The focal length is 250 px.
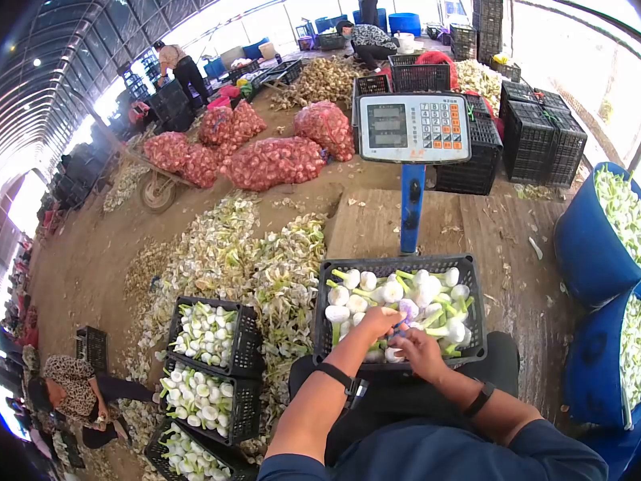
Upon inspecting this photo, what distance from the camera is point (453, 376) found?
36.9 cm

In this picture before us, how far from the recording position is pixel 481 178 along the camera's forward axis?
0.994 metres

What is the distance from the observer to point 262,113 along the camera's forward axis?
239.6cm

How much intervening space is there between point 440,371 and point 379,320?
0.170 metres

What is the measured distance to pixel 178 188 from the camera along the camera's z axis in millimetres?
1999

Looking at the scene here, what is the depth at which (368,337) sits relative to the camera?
46.7cm

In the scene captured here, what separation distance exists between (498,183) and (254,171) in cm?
159.8

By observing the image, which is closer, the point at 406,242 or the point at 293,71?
the point at 406,242

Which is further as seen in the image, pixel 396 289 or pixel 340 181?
pixel 340 181

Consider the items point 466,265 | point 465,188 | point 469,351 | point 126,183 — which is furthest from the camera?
point 126,183

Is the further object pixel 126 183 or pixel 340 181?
pixel 126 183

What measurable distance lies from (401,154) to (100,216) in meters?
3.812

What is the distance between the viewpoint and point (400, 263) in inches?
26.47

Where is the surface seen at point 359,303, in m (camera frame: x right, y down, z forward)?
(0.104, 0.169, 0.648)

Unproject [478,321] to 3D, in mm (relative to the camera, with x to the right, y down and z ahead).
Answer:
(417, 218, 537)

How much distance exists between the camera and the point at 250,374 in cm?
91.1

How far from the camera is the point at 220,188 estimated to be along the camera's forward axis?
1804 mm

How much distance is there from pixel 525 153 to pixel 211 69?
537.9 centimetres

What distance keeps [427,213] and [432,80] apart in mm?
1272

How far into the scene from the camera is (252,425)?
2.708 ft

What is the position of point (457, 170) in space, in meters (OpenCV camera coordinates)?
(0.643, -0.331, 1.008)

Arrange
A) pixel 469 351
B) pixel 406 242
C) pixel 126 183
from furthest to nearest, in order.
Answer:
pixel 126 183
pixel 406 242
pixel 469 351

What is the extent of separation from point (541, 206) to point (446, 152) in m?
1.121
